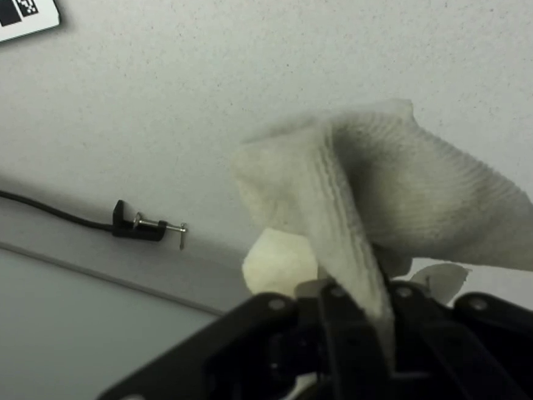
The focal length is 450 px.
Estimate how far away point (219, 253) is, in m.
0.752
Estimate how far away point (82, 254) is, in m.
0.708
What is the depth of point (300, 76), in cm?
56.8
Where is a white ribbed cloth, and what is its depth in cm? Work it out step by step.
Location: (443, 215)
Edge pixels: (335, 278), (449, 144)
Size in the image = √((449 - 335)² + (278 - 144)²) = 176 px
Real size ≈ 5.4 cm
Distance from the camera = focal length · real size / size in the image = 450 · 5.4 / 176 = 13.8 cm
